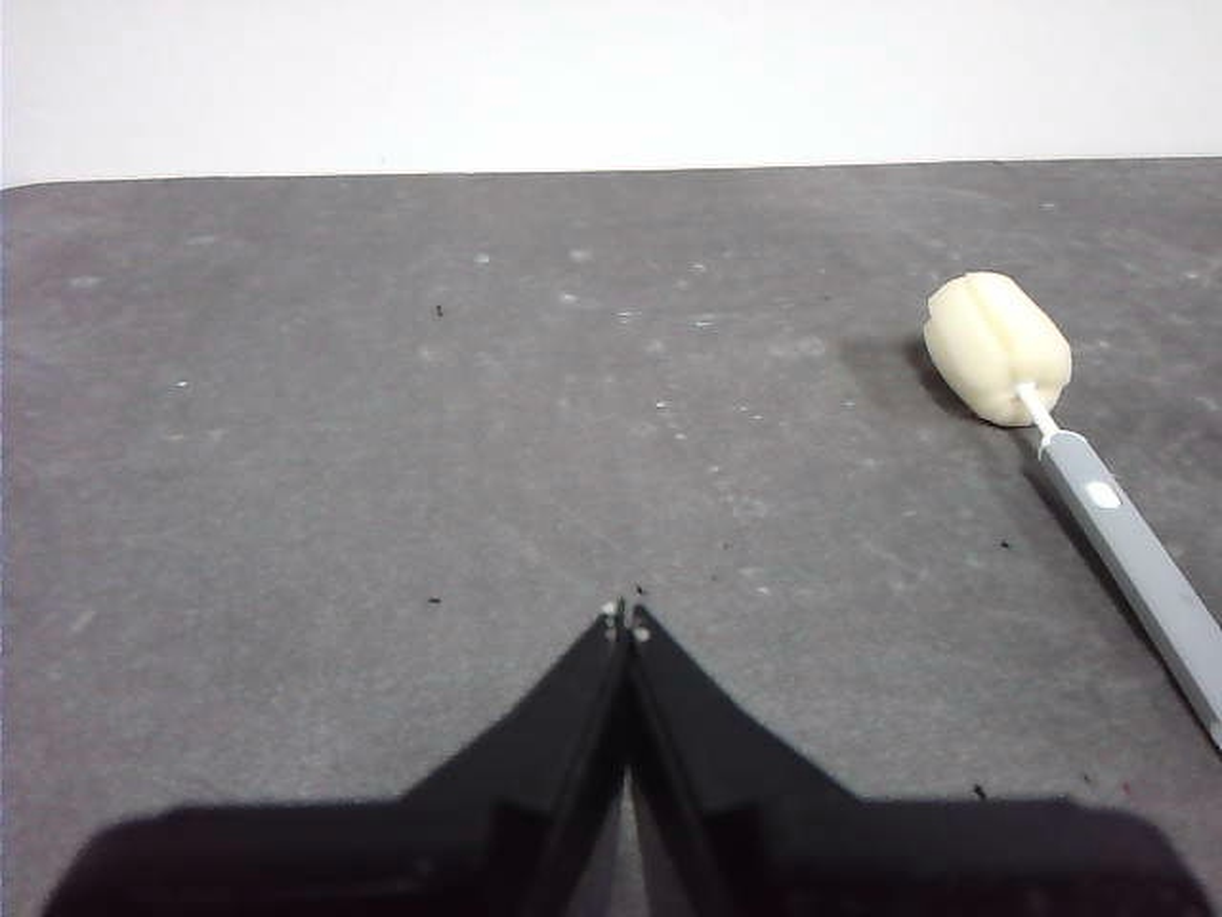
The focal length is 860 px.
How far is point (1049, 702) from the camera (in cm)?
27.3
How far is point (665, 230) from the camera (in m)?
0.625
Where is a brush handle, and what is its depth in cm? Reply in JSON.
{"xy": [1159, 593], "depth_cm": 29.5}
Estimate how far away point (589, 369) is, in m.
0.447
